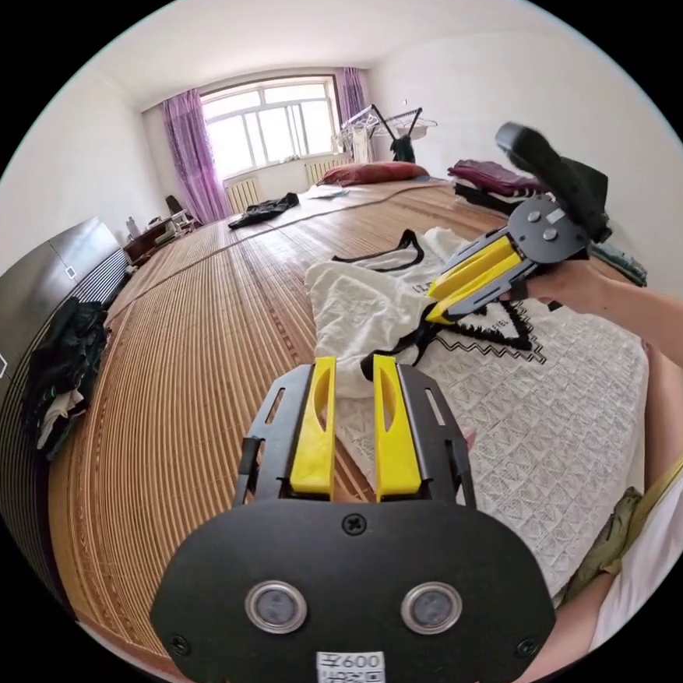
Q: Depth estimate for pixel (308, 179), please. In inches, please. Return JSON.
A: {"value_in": 143.4}
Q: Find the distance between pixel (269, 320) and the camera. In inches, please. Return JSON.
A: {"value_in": 16.0}
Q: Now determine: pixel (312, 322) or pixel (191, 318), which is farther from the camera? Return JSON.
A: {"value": "pixel (191, 318)"}
